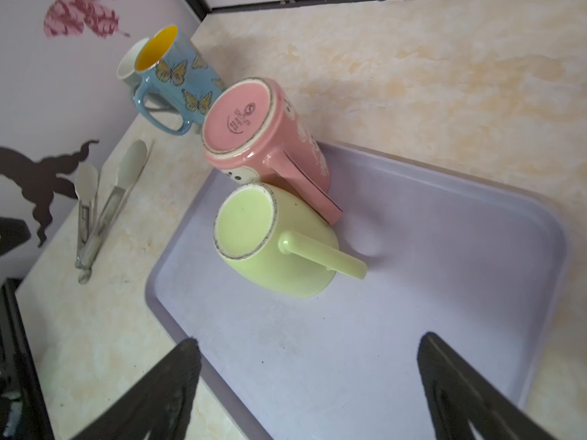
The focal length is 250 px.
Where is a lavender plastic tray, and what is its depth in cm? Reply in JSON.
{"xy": [309, 370], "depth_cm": 22.5}
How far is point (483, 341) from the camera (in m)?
0.184
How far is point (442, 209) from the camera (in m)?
0.228
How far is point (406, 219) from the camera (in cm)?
23.8
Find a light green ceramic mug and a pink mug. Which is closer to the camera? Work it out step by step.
Light green ceramic mug: at (274, 239), depth ~ 17.6 cm
Pink mug: at (260, 144), depth ~ 19.6 cm
Comparison: 17.6 < 19.6
Answer: light green ceramic mug
